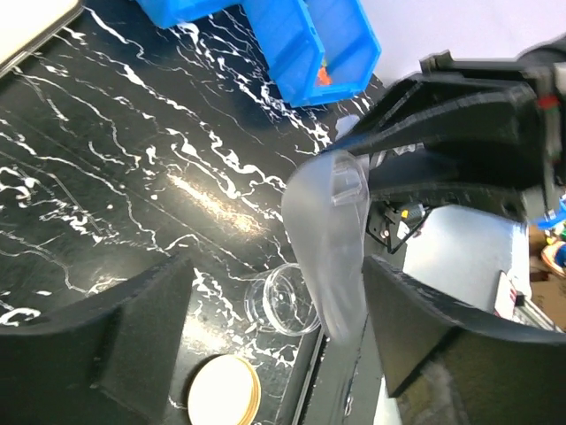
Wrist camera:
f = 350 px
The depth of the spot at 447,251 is 71.7 centimeters.
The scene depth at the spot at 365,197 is 21.4 centimeters.
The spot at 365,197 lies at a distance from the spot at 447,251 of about 58.7 centimeters.
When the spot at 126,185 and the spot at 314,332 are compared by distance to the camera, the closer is the spot at 126,185.
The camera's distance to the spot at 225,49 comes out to 51.5 centimeters.
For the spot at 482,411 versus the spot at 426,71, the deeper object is the spot at 426,71.
